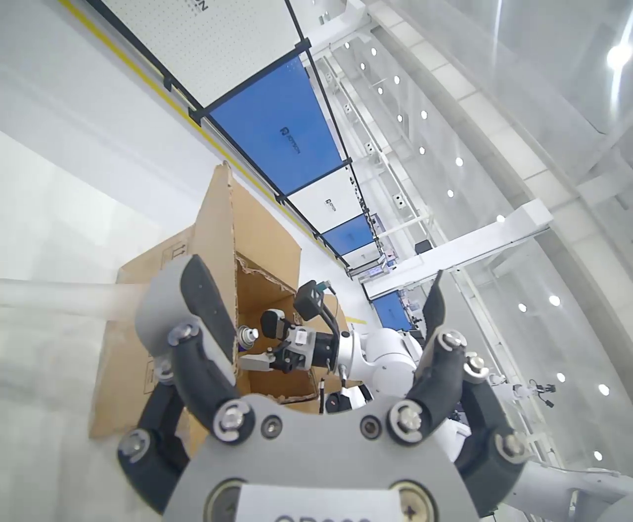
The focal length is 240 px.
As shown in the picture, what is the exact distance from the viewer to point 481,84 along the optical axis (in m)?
4.805

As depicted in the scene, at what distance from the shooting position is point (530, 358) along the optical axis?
17.178 ft

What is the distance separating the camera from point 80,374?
269 millimetres

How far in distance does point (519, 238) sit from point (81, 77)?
6479 millimetres

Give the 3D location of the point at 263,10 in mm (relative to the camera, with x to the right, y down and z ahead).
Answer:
(-404, -1740, 1524)

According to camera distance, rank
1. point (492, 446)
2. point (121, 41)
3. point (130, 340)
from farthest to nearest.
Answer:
1. point (121, 41)
2. point (130, 340)
3. point (492, 446)

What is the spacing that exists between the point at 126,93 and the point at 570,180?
6.563 meters

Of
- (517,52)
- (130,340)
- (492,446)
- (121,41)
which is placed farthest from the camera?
(517,52)

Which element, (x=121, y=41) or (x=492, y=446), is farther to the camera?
(x=121, y=41)

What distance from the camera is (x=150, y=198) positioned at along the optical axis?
124.5 cm

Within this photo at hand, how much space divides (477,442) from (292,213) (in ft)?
11.812

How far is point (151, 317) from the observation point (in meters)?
0.081

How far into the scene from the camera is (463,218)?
5.957m

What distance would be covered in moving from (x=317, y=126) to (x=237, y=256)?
8.095ft

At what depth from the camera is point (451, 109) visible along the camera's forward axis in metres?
5.370

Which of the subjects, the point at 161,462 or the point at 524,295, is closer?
the point at 161,462

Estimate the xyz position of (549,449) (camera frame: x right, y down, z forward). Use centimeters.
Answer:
(511.3, 423.2, 464.6)

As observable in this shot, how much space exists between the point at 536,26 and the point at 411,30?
3.151 m

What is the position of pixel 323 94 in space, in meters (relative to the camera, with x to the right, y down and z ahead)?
(0.019, -1.552, 2.156)

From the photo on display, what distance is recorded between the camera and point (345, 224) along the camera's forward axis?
4.197 metres

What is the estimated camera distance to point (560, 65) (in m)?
3.349

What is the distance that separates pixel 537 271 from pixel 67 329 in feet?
23.439
